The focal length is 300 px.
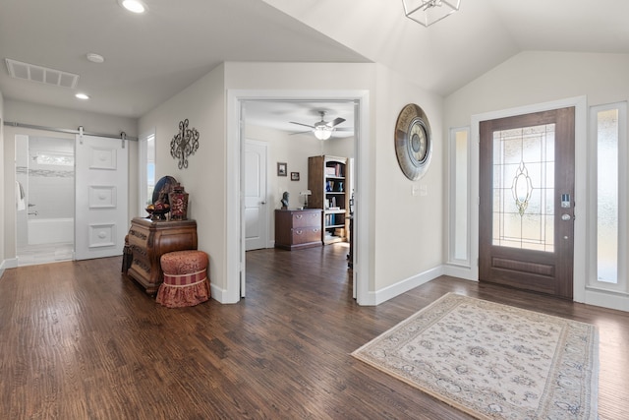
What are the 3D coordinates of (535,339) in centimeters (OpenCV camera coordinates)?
(172, 101, 233)

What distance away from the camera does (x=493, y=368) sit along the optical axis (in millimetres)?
1948

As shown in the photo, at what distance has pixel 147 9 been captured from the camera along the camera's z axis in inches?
86.0

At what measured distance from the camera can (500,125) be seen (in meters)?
3.70

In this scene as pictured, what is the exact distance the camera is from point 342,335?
240cm

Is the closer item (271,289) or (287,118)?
(271,289)

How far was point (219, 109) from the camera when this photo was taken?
309 centimetres

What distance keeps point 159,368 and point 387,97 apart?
3.08 m

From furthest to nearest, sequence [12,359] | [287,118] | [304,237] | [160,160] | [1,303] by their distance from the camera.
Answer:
[304,237], [287,118], [160,160], [1,303], [12,359]

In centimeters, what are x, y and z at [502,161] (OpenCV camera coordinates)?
(234, -60, 372)

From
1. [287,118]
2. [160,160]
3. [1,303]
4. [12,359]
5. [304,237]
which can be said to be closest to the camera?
[12,359]

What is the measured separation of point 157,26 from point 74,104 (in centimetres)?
330

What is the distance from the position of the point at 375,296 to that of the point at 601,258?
2.38 m

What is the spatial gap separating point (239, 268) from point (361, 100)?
213 cm

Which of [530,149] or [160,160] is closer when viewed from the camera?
[530,149]

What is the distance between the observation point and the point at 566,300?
324cm

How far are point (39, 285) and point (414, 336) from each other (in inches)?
171

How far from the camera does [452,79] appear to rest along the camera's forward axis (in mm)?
3766

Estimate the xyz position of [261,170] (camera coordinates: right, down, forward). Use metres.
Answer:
(-1.10, -0.82, 6.27)

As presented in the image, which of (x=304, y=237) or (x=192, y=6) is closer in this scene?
(x=192, y=6)

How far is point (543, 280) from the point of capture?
11.2 ft

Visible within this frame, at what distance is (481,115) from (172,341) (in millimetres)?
4207

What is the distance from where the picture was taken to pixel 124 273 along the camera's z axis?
13.9 ft
